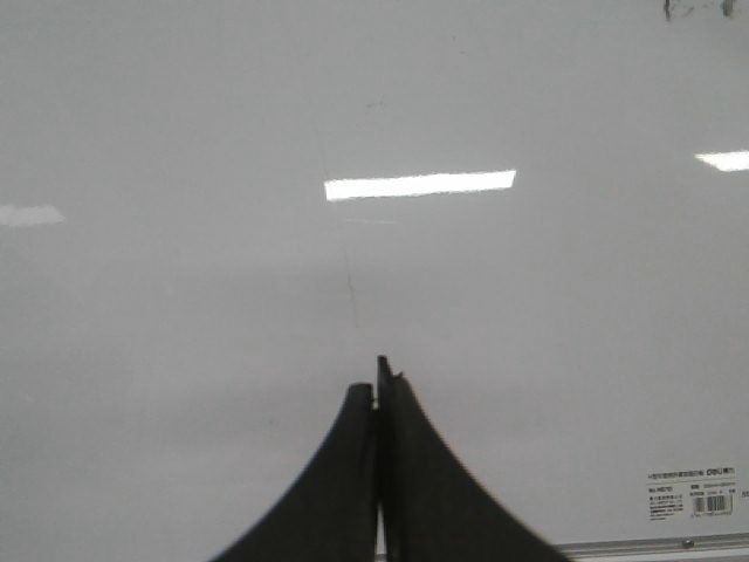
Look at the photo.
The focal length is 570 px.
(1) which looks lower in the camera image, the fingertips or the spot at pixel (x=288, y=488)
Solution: The spot at pixel (x=288, y=488) is lower in the camera image.
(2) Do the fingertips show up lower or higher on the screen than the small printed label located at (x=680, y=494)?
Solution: The fingertips are higher in the picture.
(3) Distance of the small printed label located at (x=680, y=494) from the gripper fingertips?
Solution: My estimate: 11.3 in.
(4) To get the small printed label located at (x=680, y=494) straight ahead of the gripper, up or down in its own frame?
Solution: It's down.
